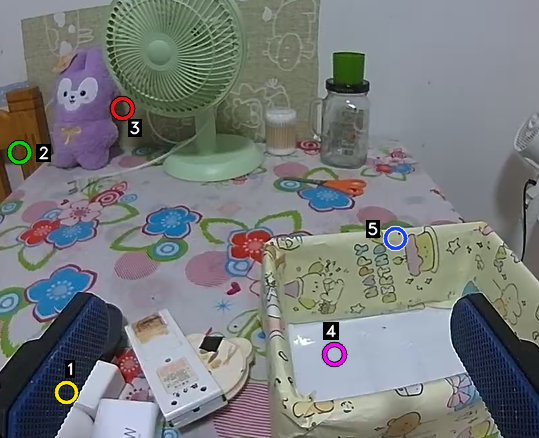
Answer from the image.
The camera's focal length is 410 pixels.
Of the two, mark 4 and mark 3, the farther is mark 3.
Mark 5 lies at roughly 321 mm from the camera.
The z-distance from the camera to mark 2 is 734 mm.
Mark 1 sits 84 mm from the camera.
